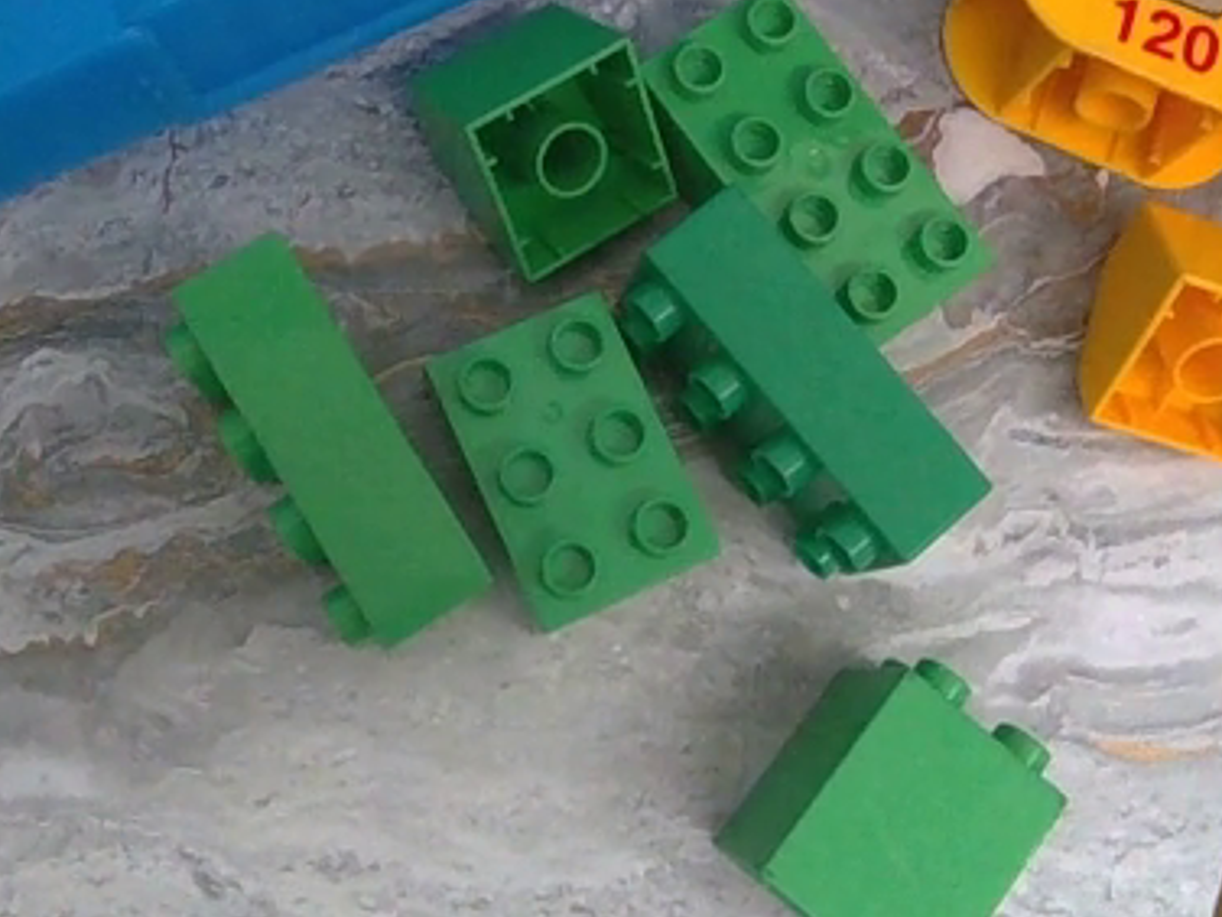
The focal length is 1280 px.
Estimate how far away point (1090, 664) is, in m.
0.227
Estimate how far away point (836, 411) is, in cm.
19.9
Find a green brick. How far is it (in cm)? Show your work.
Pixel: (895, 821)
Edges: (793, 733), (1006, 893)
Size in pixels = sqrt((1006 - 793)^2 + (893 - 733)^2) = 266 px
True size ≈ 4.1 cm
Distance from the camera = focal length * true size / size in pixels = 1280 * 4.1 / 266 = 19.7 cm
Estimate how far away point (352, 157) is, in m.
0.231
